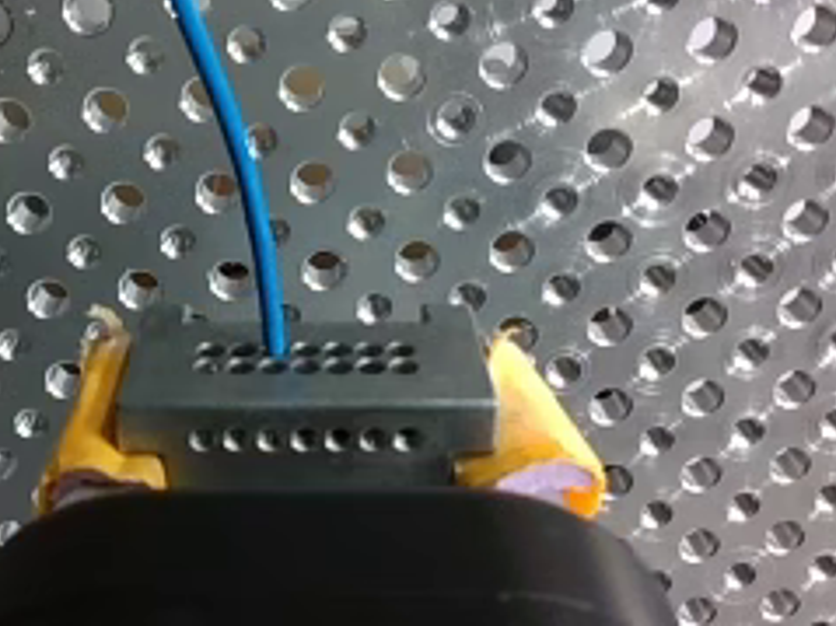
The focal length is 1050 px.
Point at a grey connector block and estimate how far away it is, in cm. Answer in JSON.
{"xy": [358, 414], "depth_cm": 11.3}
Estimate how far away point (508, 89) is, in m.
0.211
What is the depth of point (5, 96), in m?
0.212
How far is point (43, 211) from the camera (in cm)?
22.4
